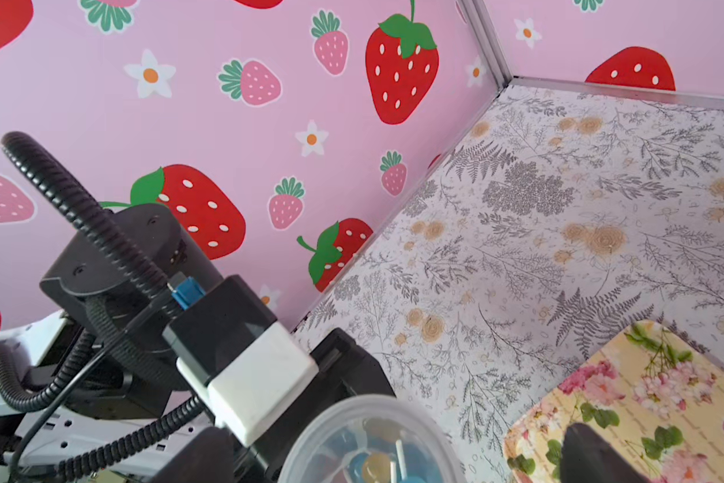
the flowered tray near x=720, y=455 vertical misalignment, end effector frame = Down by 228 mm.
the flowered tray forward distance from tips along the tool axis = 161 mm.
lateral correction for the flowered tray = Right by 285 mm.
